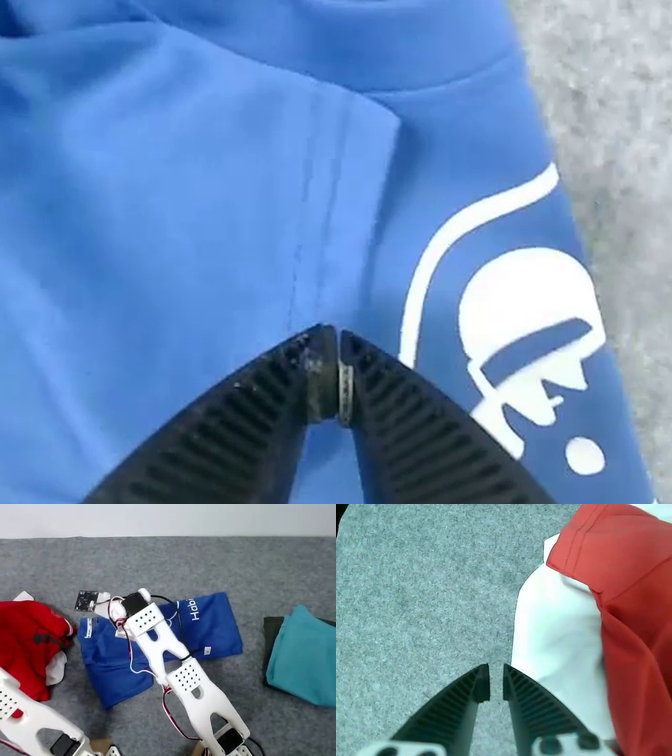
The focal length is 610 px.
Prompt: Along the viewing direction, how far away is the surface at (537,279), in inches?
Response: 5.8 inches

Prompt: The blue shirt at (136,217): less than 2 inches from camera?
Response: Nope

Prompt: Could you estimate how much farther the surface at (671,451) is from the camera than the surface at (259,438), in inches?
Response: 3.3 inches

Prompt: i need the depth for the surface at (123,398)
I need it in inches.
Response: 5.8 inches

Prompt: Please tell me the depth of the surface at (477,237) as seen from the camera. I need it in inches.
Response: 5.7 inches

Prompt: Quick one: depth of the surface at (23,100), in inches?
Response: 5.2 inches

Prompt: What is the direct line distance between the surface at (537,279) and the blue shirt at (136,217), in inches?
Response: 3.8 inches

